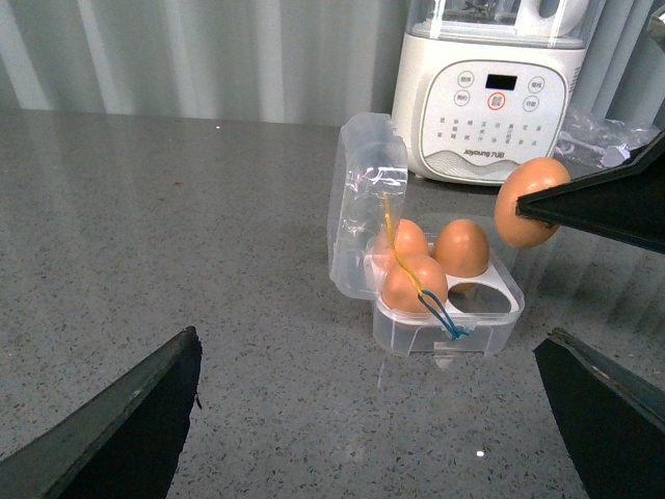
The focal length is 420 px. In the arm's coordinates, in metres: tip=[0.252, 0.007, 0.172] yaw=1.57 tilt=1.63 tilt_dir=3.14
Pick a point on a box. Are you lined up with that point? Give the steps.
Box: pixel (447, 337)
Where the gripper would land, going straight down: below the image
Gap right in the image ≈ 0.069 m
Gap up in the image ≈ 0.136 m
Image right, in the arm's axes = (cos(yaw), sin(yaw)) = (cos(1.57), sin(1.57)) = (0.001, 1.000)
Image up, in the arm's axes = (-sin(yaw), cos(yaw)) = (-1.000, 0.001)
Move = gap right · image right + gap up · image up = 0.069 · (0.001, 1.000) + 0.136 · (-1.000, 0.001) = (-0.136, 0.069) m
New position = tip + move = (0.252, 0.007) + (-0.136, 0.069) = (0.116, 0.076) m
Distance to move = √((-0.136)² + 0.069²) = 0.153 m
Lined up (within 0.02 m)? 0.153 ≥ 0.02, so no
